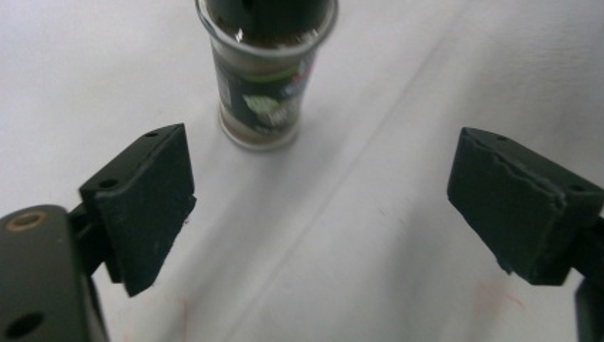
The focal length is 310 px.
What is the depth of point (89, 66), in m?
0.157
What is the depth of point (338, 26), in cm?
19.2
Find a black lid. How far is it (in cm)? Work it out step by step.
Location: (275, 17)
Edges: (212, 17), (324, 17)
Span in the image = 324 - 212 = 112 px
True span: about 3.1 cm
Distance from the camera = focal length * true span / span in the image = 310 * 3.1 / 112 = 8.6 cm
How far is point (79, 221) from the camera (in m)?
0.062
